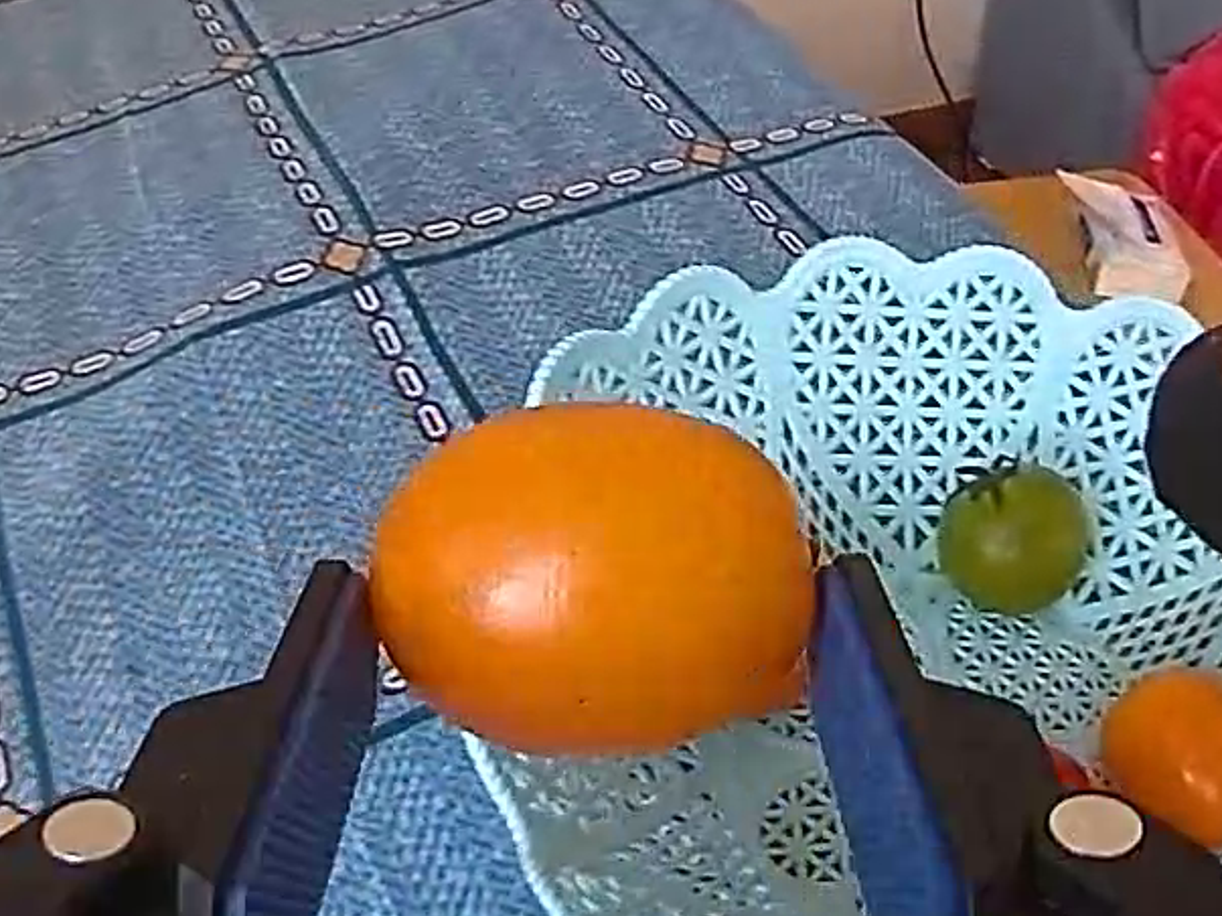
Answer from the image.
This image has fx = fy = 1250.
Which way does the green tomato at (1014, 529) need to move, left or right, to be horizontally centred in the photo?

left

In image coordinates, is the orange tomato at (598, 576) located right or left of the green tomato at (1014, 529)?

left

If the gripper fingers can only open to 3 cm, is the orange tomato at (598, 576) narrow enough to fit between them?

no

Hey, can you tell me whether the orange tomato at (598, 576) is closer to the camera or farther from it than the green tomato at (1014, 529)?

closer

